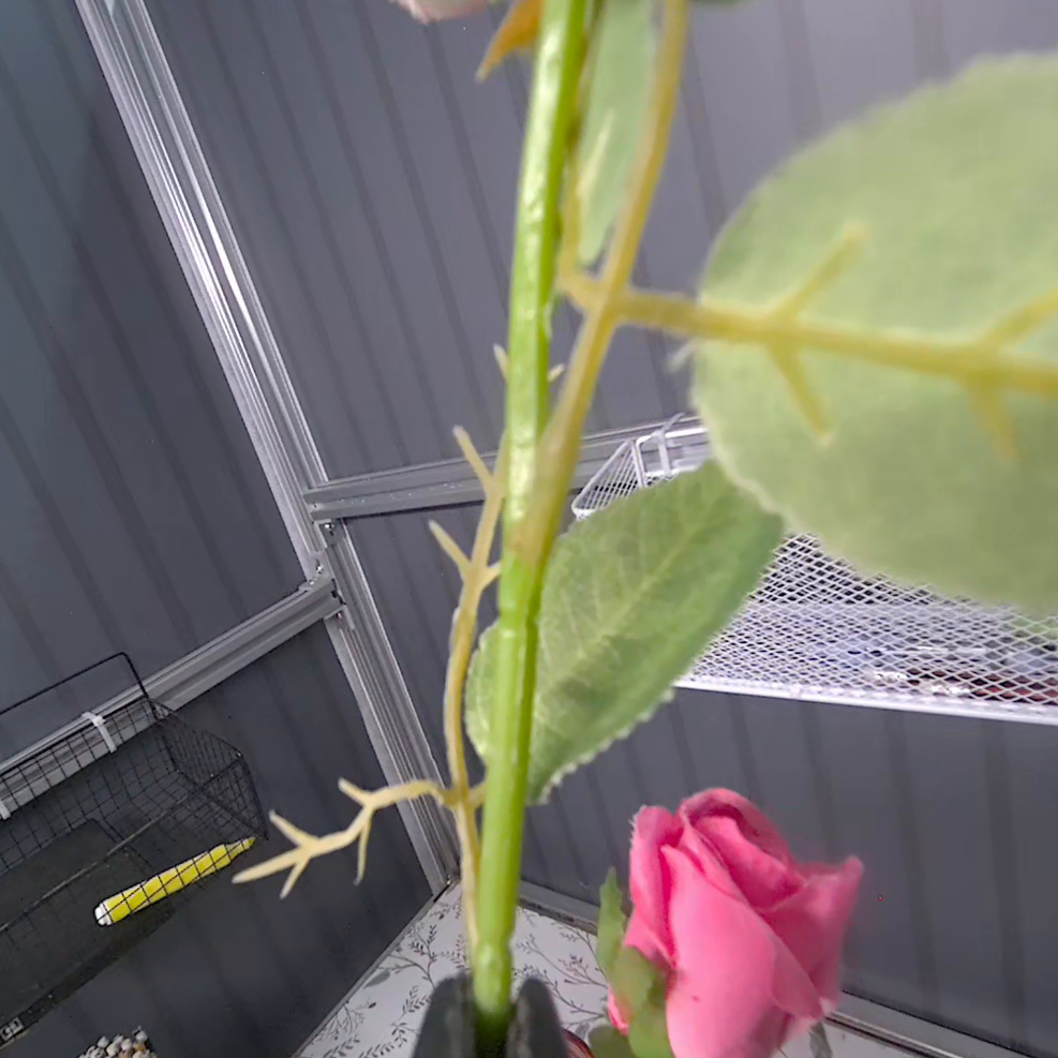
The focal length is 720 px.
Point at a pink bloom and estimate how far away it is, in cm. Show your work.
Position in the image: (743, 913)
Edge pixels: (629, 924), (840, 961)
Span in the image = √((840 - 629)² + (961 - 924)²) = 214 px
Physical span ≈ 4.4 cm
Depth = focal length · physical span / span in the image = 720 · 4.4 / 214 = 14.8 cm
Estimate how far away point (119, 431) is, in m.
0.672
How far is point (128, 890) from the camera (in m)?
0.533
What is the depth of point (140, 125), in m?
0.674
